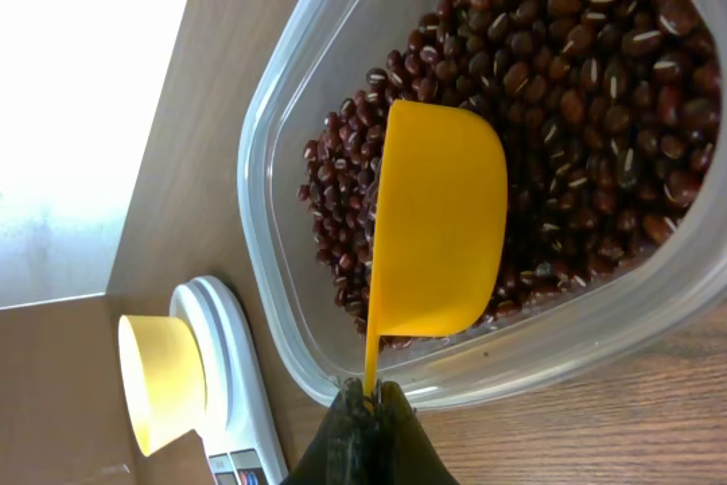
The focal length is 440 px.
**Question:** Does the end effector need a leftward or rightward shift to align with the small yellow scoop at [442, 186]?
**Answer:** right

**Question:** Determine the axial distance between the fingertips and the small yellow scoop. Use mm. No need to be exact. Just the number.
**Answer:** 34

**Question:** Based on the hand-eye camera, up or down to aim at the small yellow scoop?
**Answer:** up

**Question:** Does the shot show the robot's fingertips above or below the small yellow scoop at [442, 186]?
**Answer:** below

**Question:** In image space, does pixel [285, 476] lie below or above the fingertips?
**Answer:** below

